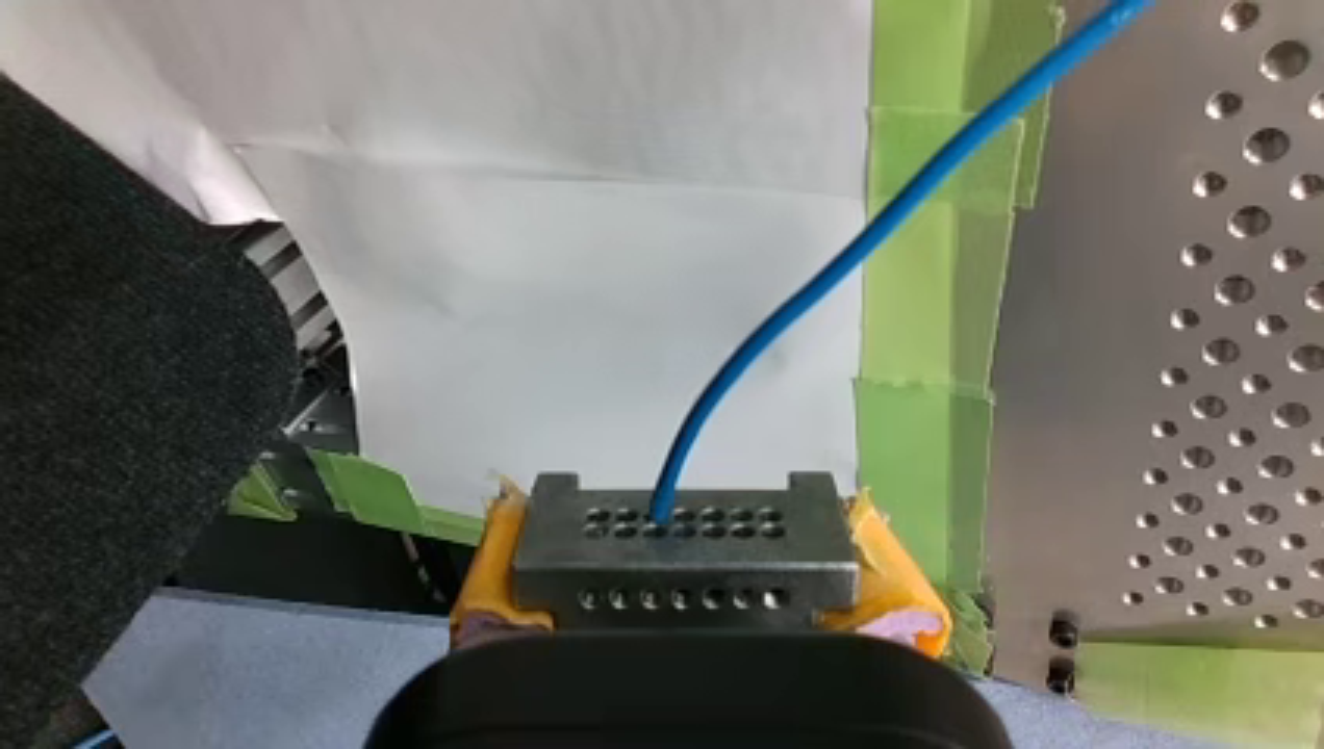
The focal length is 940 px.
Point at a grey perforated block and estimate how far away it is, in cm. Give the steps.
Position in the image: (688, 541)
Edge pixels: (516, 550), (850, 550)
Apparent size = 850 - 516 = 334 px
Actual size ≈ 3.9 cm
Distance from the camera = focal length · actual size / apparent size = 940 · 3.9 / 334 = 11.0 cm
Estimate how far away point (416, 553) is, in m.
0.846
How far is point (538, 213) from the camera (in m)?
0.330
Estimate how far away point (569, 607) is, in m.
0.107
